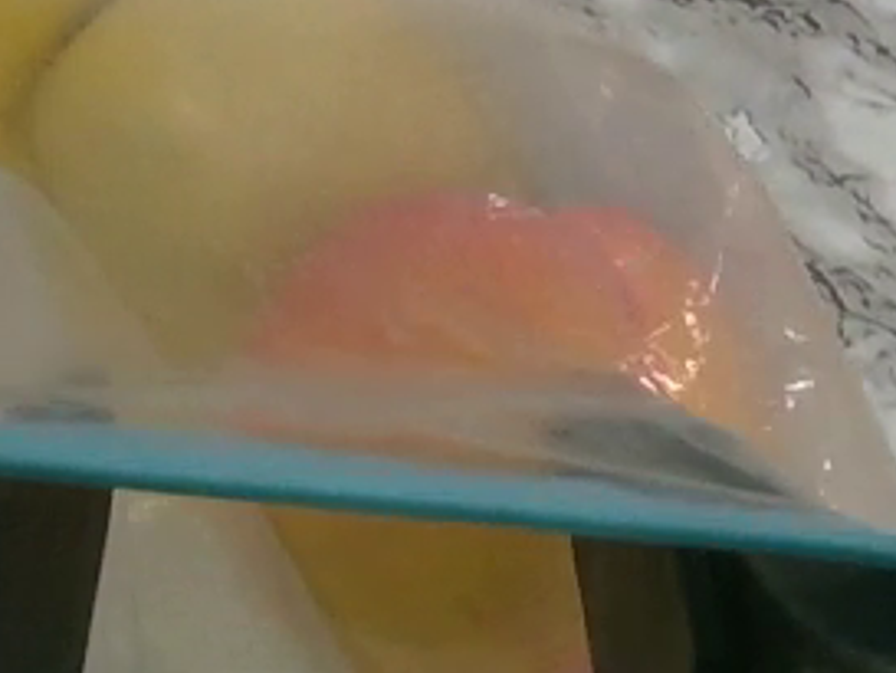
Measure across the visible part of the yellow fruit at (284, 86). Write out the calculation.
Actual size ≈ 7.8 cm
Edges: (66, 219), (412, 10)
Size in the image = √((412 − 66)² + (219 − 10)²) = 404 px
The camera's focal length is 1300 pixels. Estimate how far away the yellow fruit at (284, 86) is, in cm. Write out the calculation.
Depth = focal length × actual size / size in the image = 1300 × 7.8 / 404 = 25.1 cm
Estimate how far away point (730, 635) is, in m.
0.085
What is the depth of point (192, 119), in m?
0.232
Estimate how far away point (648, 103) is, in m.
0.254
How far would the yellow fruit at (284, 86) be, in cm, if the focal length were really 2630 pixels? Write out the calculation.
Depth = focal length × actual size / size in the image = 2630 × 7.8 / 404 = 50.8 cm
